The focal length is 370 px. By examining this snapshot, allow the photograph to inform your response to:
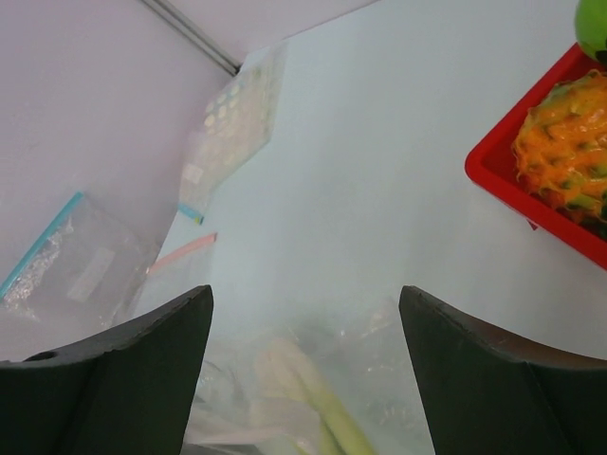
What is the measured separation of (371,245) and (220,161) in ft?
1.37

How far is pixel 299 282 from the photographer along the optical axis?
20.18 inches

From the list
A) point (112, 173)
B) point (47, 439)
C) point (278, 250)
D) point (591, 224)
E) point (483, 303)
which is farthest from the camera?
point (112, 173)

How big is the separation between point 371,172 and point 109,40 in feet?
2.02

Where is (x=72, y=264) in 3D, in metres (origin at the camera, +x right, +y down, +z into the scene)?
(-0.473, 0.061, 0.736)

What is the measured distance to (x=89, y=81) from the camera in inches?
28.46

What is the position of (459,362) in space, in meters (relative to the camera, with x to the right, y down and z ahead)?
(0.040, 0.036, 0.105)

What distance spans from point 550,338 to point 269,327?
0.33 m

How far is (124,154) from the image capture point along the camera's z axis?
78.4 cm

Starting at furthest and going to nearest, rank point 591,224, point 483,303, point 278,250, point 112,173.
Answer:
point 112,173 > point 278,250 > point 483,303 > point 591,224

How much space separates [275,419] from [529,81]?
0.47 m

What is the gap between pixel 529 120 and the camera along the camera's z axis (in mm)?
299

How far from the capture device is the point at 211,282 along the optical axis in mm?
637

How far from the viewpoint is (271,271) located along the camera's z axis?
21.74 inches

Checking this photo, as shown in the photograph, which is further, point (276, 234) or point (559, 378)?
point (276, 234)

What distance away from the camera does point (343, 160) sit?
541mm

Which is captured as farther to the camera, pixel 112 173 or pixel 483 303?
pixel 112 173

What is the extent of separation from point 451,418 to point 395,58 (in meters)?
0.54

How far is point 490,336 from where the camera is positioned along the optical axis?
3.97 inches

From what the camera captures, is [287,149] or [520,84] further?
[287,149]

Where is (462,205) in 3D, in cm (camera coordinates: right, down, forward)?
(15.9, -3.0, 40.8)

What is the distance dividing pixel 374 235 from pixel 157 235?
0.57 meters

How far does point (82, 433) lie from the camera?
0.07 meters
